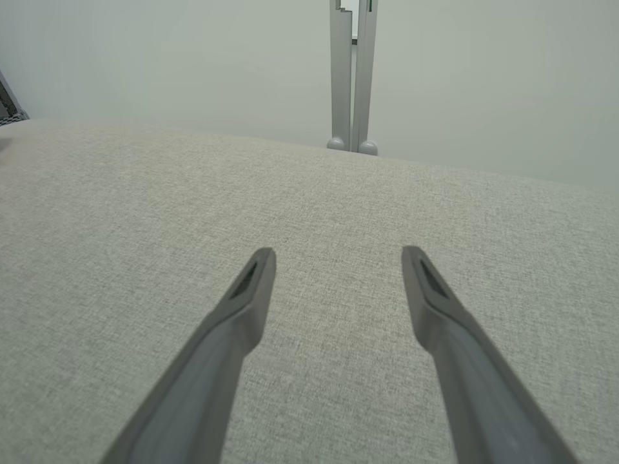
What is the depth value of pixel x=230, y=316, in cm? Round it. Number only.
8
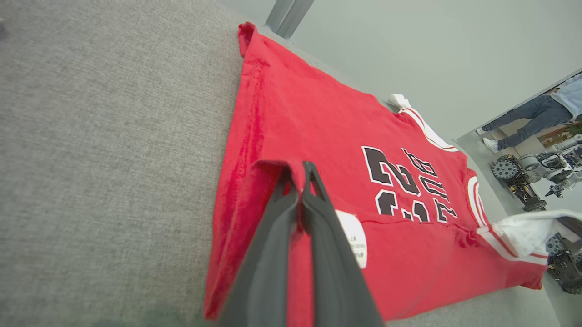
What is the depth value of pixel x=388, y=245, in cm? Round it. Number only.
17
